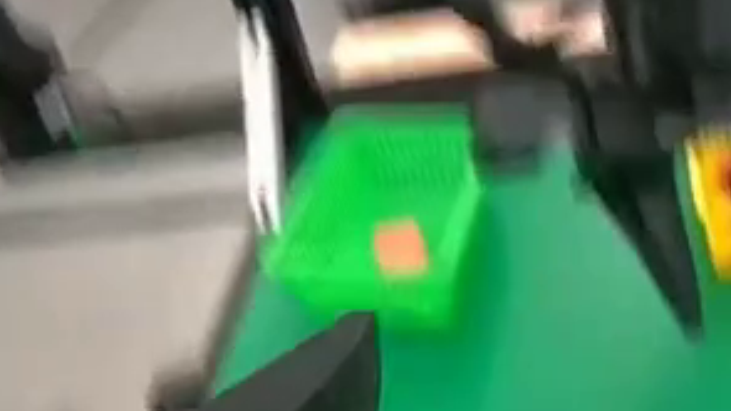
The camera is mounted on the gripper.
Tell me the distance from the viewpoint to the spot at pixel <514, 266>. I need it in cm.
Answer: 50.5 cm
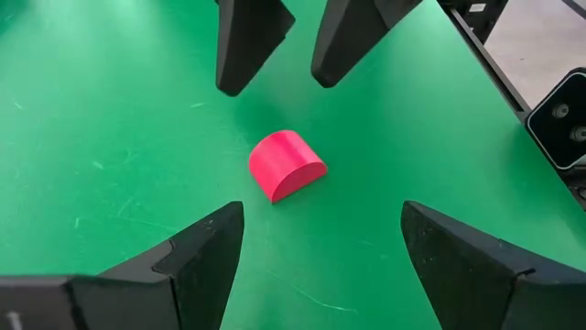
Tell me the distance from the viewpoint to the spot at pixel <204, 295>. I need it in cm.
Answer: 7.4 cm
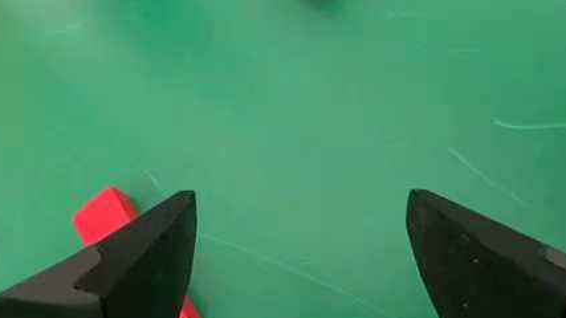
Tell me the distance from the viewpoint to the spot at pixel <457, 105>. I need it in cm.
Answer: 18.8 cm
